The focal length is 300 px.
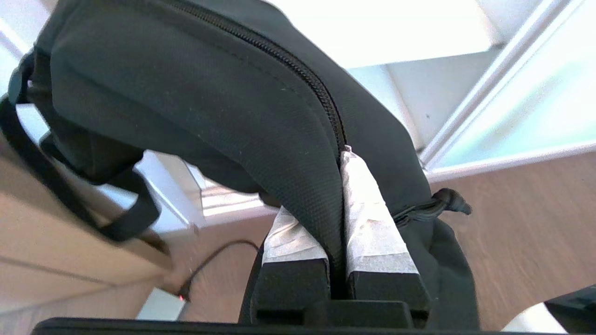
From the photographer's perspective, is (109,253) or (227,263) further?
(227,263)

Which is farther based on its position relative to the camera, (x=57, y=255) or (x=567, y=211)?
(x=567, y=211)

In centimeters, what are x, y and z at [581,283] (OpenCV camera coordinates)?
(92.0, 36.5, 97.5)

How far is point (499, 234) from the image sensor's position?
40.76 inches

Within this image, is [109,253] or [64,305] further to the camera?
[64,305]

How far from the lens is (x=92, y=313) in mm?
864

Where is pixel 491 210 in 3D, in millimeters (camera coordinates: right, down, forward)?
(692, 141, 1076)

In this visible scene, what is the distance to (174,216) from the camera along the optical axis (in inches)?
32.66

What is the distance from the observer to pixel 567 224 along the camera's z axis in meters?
1.066

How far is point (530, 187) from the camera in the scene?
112.6 centimetres

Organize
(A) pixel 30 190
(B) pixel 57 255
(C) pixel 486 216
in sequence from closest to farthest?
1. (A) pixel 30 190
2. (B) pixel 57 255
3. (C) pixel 486 216

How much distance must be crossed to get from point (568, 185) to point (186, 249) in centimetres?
140.8

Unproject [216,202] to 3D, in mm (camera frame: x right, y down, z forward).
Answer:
(-260, 100, 968)

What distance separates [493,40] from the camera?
2.215ft

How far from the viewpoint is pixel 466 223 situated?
1046 mm

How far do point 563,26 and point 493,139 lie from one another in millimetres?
438

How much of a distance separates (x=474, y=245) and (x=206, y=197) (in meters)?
0.902

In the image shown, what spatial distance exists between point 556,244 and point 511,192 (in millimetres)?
217

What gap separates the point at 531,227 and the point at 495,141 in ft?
1.196

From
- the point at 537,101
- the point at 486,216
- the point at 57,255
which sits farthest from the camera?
the point at 486,216

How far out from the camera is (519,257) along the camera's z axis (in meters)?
1.002

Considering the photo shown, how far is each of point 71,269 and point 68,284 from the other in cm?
14.4

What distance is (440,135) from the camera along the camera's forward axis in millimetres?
917
